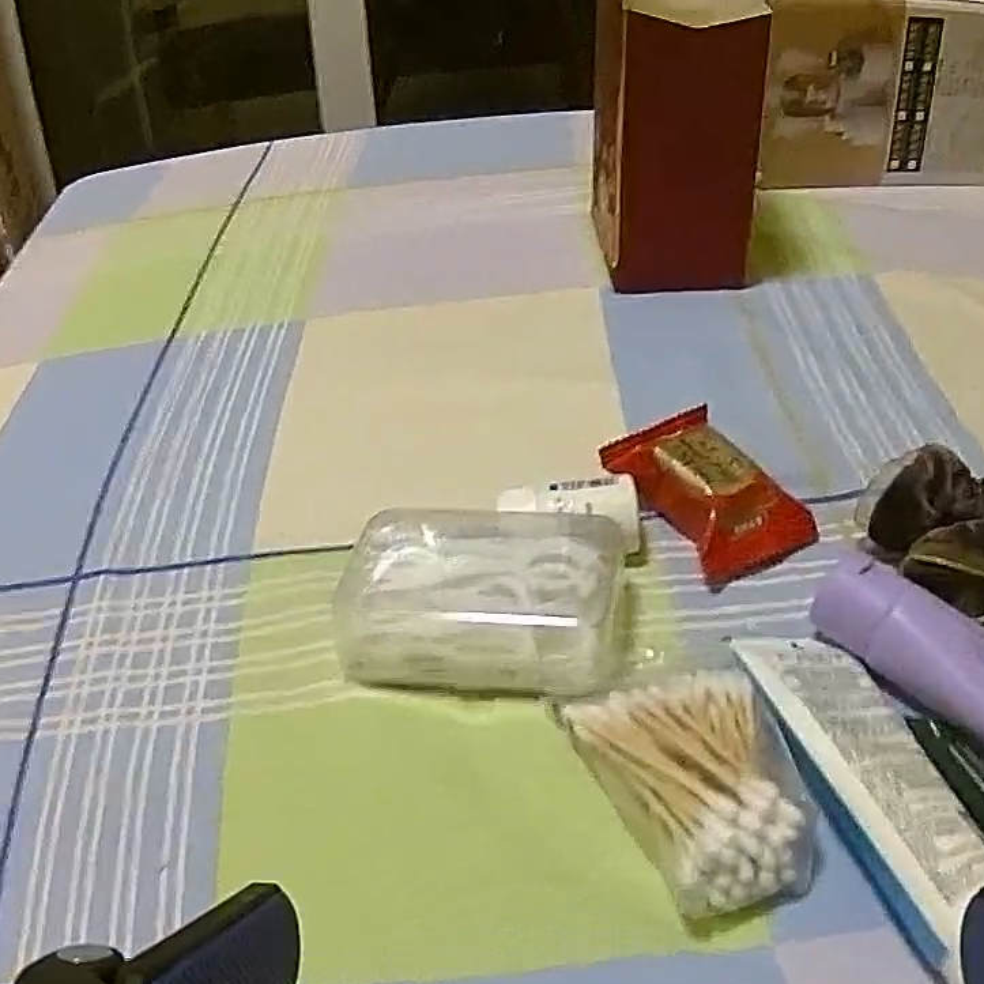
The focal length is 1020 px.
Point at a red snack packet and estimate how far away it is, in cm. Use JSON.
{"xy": [709, 487], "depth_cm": 34.1}
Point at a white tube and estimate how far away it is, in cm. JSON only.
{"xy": [873, 790], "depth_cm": 25.7}
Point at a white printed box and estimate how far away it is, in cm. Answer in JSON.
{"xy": [892, 75], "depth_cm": 53.1}
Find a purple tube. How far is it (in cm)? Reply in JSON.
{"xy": [973, 685], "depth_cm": 29.1}
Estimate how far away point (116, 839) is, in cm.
26.8
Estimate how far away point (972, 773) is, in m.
0.28
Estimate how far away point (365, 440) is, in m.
0.40
